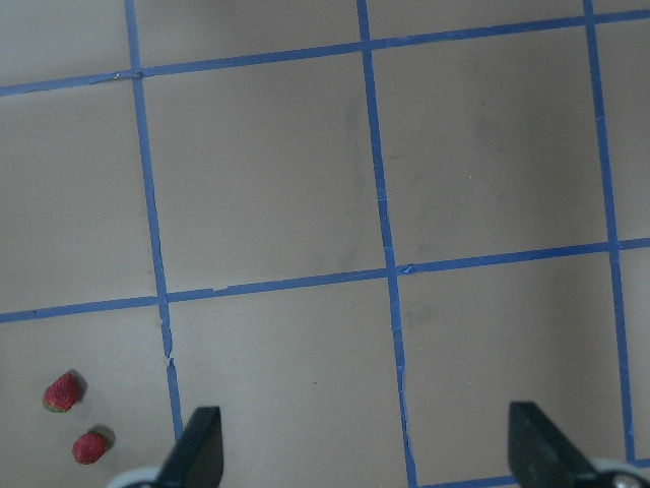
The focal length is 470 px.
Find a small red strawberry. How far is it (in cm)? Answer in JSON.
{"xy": [62, 393], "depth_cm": 47.7}
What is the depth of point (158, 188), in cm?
49.5
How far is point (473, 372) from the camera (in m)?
0.502
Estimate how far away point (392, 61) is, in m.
0.491
